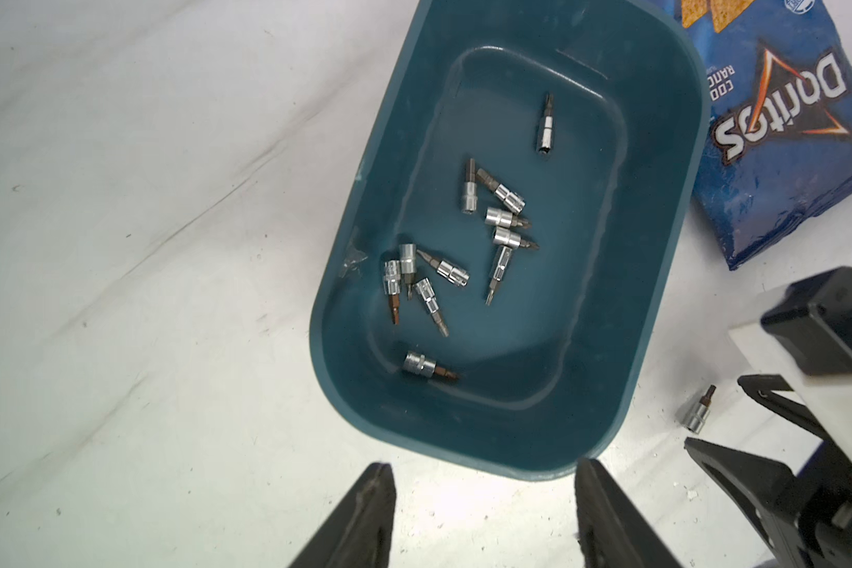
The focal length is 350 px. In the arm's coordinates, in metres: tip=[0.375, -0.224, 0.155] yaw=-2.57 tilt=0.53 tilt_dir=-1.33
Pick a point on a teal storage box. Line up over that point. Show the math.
Teal storage box: pixel (517, 32)
Going straight down, the gripper lands at: (430, 366)
Offset right in the image ≈ 0.055 m
Offset up in the image ≈ 0.200 m
Image right, in the arm's axes = (cos(yaw), sin(yaw)) = (cos(-2.57), sin(-2.57)) = (-0.841, -0.541)
Image up, in the arm's axes = (-sin(yaw), cos(yaw)) = (0.541, -0.841)
Move = offset right · image right + offset up · image up = 0.055 · (-0.841, -0.541) + 0.200 · (0.541, -0.841) = (0.062, -0.198) m
New position = tip + move = (0.375, -0.224) + (0.062, -0.198) = (0.437, -0.422) m
Length of the move = √(0.062² + (-0.198)²) = 0.207 m
Lined up to begin with (within 0.02 m)? 0.207 ≥ 0.02, so no
